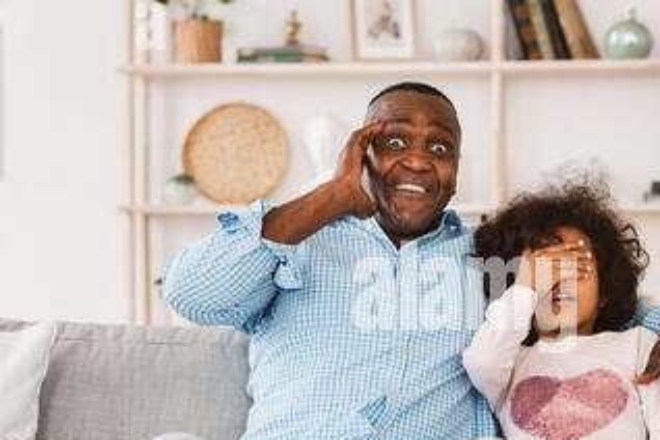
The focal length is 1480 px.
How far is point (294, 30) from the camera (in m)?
4.816
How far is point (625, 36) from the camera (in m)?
4.633
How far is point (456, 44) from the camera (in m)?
4.707
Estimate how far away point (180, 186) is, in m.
4.797
